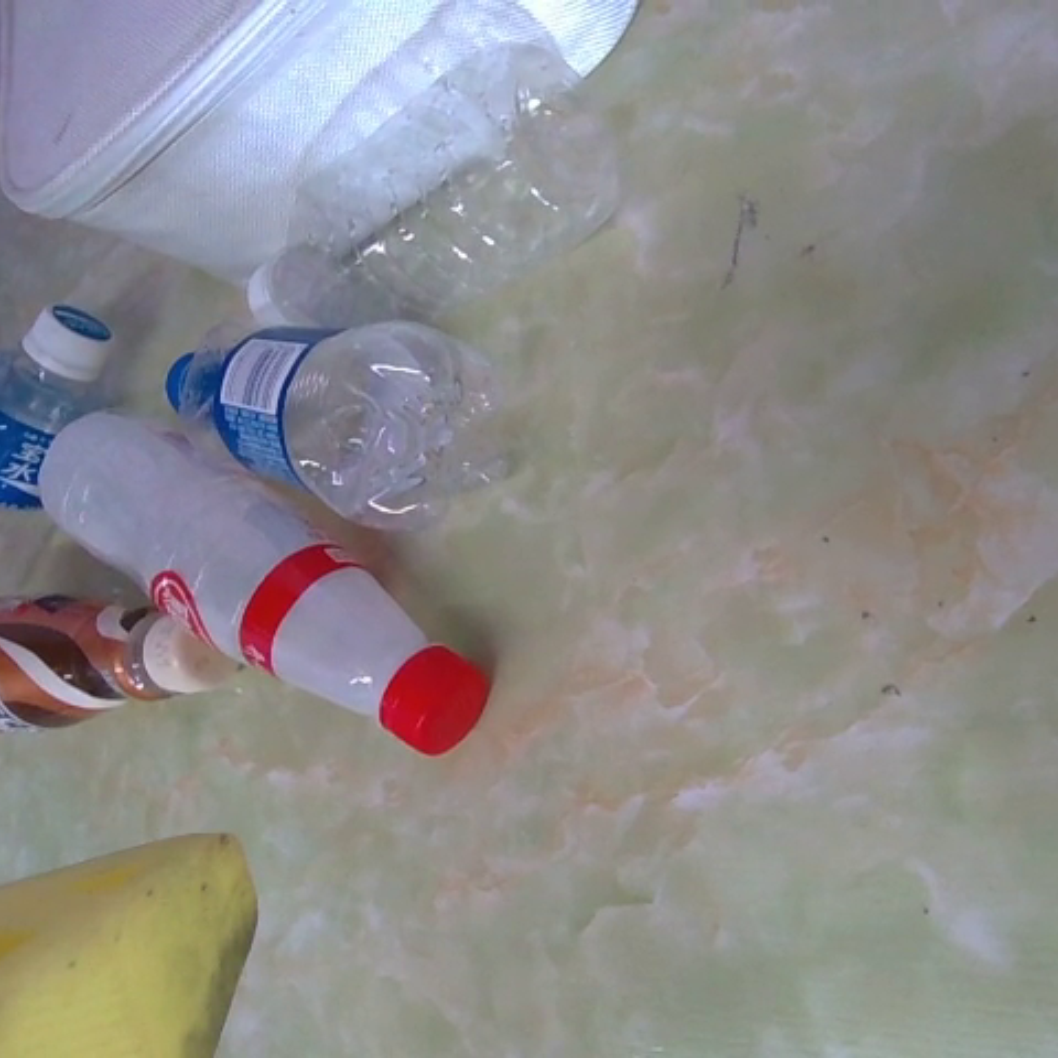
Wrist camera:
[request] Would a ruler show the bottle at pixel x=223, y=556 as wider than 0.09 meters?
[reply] no
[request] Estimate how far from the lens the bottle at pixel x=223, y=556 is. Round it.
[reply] 28 centimeters
